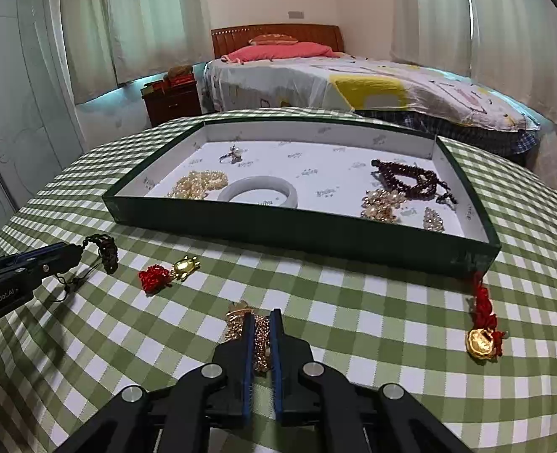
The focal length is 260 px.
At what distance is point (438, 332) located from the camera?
0.393 ft

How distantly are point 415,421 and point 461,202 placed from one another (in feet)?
0.694

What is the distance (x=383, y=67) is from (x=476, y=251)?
1168 millimetres

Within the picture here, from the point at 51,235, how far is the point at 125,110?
2404 mm

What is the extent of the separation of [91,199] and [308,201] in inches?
11.19

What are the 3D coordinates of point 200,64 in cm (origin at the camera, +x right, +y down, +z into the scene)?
(-67.7, -153.0, 196.9)

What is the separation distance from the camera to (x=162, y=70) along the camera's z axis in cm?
187.3

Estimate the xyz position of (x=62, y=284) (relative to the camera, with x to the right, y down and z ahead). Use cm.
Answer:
(-19.1, 4.6, 16.5)

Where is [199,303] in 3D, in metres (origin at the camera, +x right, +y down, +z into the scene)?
(-0.049, 0.047, 0.149)

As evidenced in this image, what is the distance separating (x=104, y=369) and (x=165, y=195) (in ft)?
0.625

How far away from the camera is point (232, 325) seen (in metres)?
0.134

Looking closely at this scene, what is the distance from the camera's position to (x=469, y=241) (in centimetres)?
12.6

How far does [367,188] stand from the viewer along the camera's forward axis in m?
0.236

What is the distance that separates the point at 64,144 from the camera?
5.113ft

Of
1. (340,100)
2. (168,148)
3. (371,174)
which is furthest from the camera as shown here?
(340,100)

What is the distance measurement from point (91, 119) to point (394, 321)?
2.785 metres

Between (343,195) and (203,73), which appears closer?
(343,195)

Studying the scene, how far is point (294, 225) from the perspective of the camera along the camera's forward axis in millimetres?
163

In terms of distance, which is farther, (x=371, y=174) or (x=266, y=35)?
(x=266, y=35)

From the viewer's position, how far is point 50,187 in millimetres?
380

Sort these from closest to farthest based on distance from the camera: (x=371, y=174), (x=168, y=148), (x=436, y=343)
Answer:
(x=436, y=343), (x=371, y=174), (x=168, y=148)

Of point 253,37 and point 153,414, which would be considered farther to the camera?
point 253,37

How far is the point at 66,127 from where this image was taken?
159.2 cm
